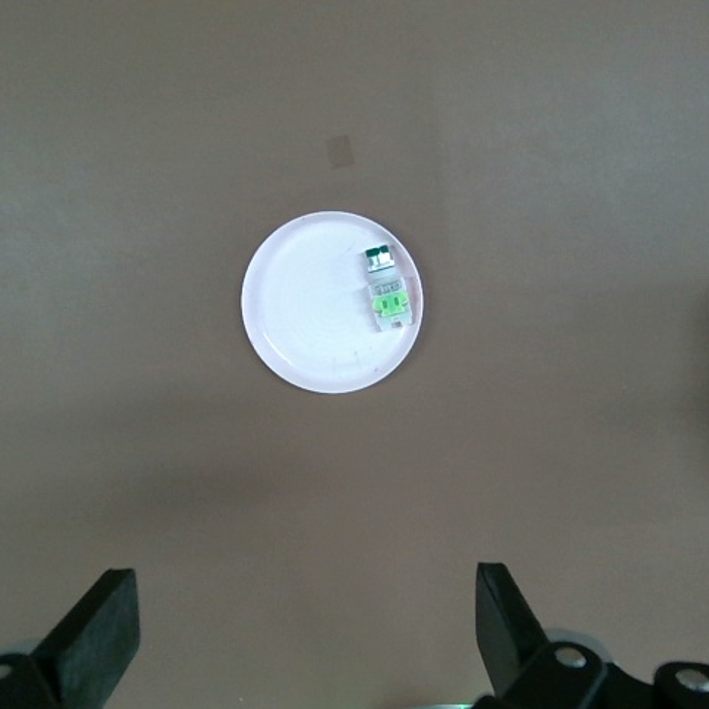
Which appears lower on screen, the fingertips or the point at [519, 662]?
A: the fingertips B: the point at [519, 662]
B
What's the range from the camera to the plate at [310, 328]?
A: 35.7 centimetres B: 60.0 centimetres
B
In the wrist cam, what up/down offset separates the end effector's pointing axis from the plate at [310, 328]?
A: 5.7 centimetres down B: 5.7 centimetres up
B
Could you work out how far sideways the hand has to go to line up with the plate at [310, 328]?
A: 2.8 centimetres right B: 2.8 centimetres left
B
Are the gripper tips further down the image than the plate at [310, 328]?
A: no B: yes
B
